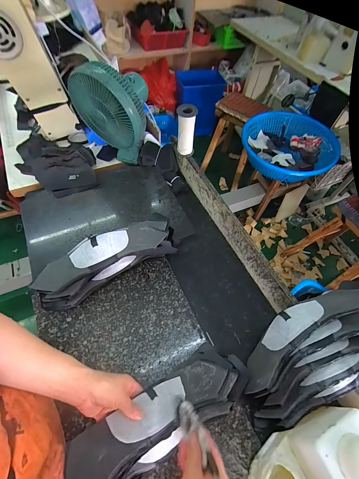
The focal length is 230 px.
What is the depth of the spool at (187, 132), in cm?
68.8
